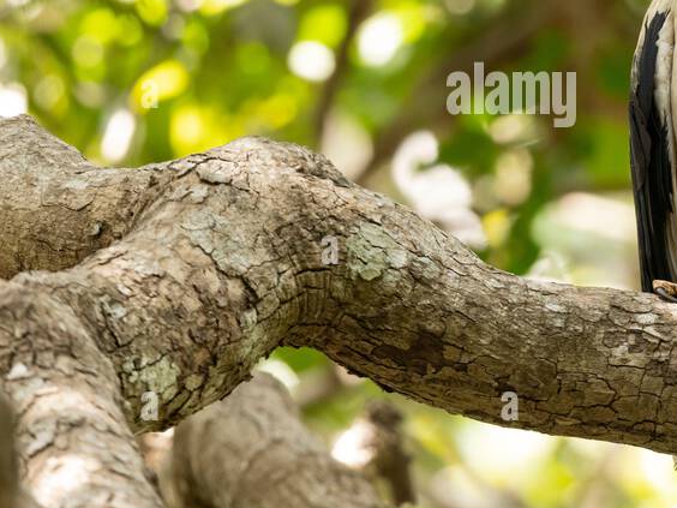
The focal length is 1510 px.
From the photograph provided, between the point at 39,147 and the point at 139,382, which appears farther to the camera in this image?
the point at 39,147

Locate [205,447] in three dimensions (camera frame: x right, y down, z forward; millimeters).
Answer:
(-467, 687, 5554)

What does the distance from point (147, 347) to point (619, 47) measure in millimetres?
5267

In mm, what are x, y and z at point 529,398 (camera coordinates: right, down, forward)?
(449, 339, 3554)

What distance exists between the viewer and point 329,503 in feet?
16.9

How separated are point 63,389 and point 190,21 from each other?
570cm

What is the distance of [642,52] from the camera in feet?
17.7

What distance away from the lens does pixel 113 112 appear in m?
7.96

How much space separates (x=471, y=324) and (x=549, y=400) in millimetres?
296

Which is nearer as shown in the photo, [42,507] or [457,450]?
[42,507]

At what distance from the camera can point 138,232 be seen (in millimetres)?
3290

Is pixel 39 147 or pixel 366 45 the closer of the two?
pixel 39 147

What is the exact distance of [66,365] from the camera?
9.11 feet

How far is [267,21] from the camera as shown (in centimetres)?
788

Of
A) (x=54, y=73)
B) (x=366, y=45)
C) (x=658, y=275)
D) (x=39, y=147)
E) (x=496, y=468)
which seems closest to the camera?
(x=39, y=147)

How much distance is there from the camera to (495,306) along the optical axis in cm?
346

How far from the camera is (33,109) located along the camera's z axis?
7939mm

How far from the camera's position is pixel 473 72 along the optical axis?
824cm

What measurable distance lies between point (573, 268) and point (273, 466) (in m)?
4.79

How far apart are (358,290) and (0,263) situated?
913 millimetres

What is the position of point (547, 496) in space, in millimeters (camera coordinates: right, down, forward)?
(1796, 2079, 13002)

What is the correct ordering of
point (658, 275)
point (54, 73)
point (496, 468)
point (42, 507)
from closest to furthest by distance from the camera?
point (42, 507)
point (658, 275)
point (54, 73)
point (496, 468)

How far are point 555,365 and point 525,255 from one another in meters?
3.50
